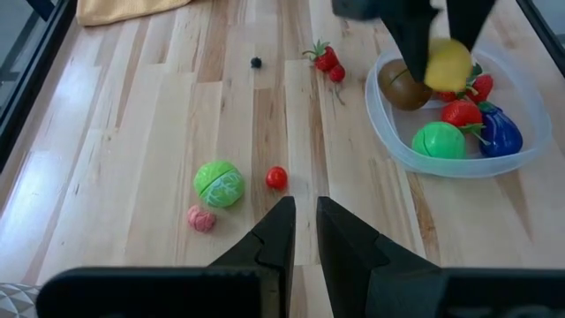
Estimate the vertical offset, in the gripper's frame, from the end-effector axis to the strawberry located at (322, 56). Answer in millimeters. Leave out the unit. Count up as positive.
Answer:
+58
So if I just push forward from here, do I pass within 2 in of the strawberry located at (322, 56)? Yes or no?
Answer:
No
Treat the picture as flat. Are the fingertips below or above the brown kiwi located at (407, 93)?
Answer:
Below
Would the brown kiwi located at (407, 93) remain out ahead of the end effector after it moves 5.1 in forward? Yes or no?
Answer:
Yes
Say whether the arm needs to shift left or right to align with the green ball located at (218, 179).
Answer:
left
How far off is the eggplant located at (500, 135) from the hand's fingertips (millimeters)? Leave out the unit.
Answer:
284
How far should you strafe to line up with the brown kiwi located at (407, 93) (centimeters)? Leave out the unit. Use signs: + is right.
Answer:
+12.5
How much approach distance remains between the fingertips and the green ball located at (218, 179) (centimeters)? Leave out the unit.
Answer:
16.0
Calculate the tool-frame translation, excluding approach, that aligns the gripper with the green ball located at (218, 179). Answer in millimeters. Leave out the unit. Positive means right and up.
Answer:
(-76, -57)
